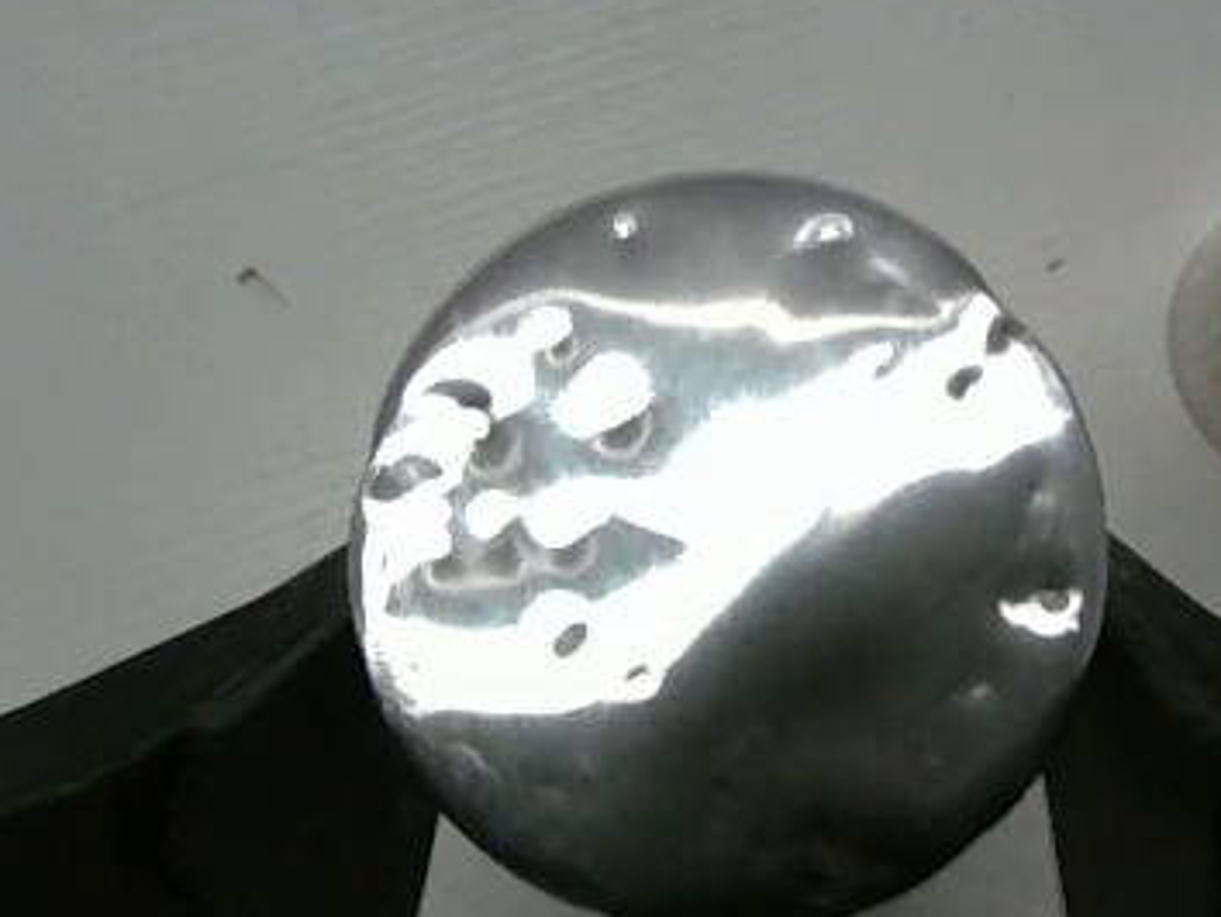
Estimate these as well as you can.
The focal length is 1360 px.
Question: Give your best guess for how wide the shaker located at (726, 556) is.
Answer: I'd say 5.5 centimetres.

